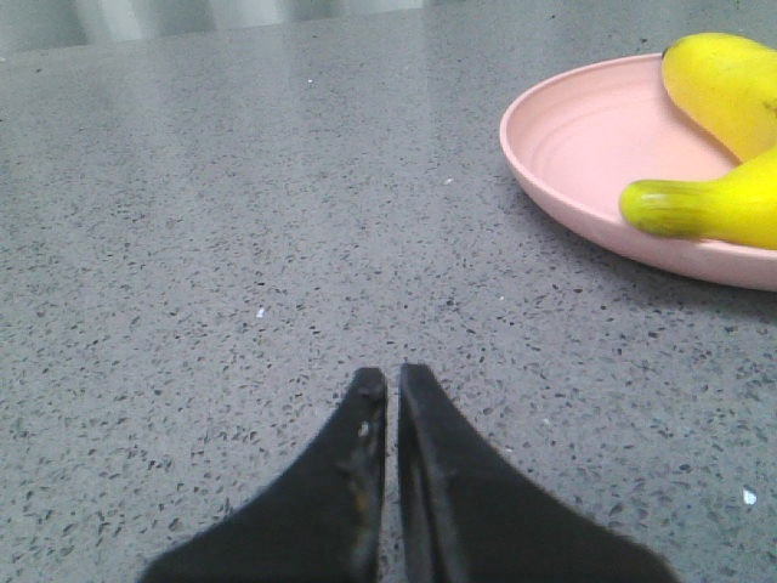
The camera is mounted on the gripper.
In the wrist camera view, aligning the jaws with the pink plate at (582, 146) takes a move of 0.099 m to the right and 0.023 m up.
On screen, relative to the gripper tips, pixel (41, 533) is lower.
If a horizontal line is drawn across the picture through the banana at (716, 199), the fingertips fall below it.
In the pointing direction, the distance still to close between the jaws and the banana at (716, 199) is 0.073 m.
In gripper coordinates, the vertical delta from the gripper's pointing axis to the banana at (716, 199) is 0.028 m up.
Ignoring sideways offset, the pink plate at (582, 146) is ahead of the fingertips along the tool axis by 0.202 m.
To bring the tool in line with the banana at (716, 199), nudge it right.
